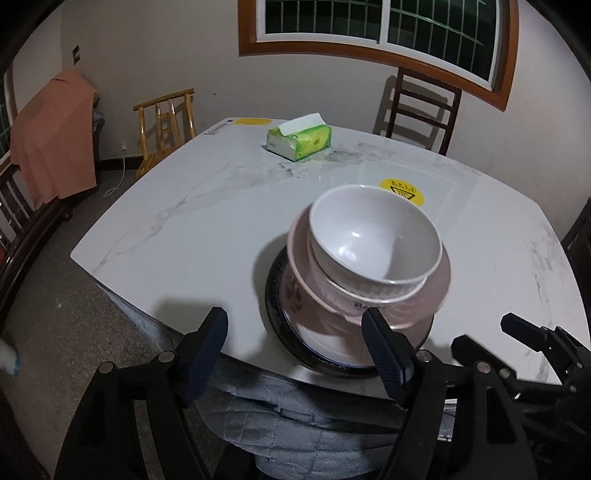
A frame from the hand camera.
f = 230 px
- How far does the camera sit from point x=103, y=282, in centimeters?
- Roughly 26.9 centimeters from the viewpoint.
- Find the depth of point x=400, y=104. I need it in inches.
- It's 36.6 inches away.
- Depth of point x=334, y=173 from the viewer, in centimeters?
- I'd say 45.4 centimeters.
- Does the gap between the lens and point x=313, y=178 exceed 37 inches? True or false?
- False.
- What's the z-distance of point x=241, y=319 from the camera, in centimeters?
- About 24.9 centimeters from the camera.
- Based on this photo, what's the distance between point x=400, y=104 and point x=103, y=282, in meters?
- 1.376 meters or so.
